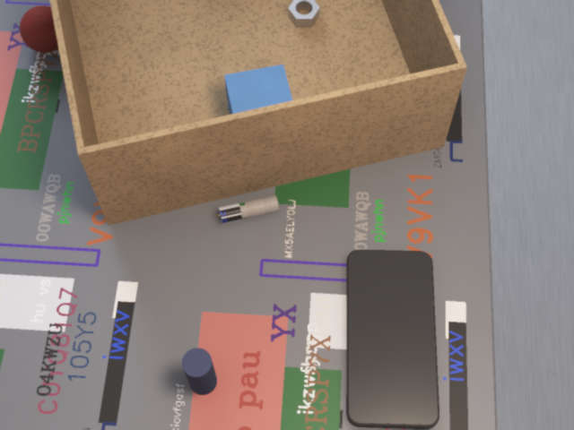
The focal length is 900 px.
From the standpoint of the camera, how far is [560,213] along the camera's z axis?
1672mm

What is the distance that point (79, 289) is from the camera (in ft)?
2.423

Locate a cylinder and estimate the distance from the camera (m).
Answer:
[199,371], 0.655 m

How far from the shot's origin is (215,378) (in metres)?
0.691

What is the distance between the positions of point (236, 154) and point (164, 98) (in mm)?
137

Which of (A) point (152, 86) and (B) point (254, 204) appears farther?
(A) point (152, 86)

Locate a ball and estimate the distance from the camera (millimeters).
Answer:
[39, 30], 809 millimeters

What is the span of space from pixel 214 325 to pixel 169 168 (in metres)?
0.131

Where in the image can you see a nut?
(303, 18)

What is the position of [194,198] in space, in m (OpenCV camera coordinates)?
(-0.079, -0.014, 0.761)

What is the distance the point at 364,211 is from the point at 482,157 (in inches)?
4.65

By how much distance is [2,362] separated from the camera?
712 millimetres

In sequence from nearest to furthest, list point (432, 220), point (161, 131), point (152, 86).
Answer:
point (161, 131)
point (432, 220)
point (152, 86)

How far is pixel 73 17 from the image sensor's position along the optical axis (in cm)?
85.9

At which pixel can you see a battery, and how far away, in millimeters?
(248, 209), 755 millimeters

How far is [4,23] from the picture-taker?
0.860 metres

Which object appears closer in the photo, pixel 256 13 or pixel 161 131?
pixel 161 131

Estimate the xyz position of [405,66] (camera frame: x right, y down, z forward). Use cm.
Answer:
(11.0, -13.7, 83.1)

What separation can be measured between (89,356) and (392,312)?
0.799 ft

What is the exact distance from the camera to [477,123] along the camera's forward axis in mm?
807

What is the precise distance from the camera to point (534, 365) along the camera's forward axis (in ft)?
5.066
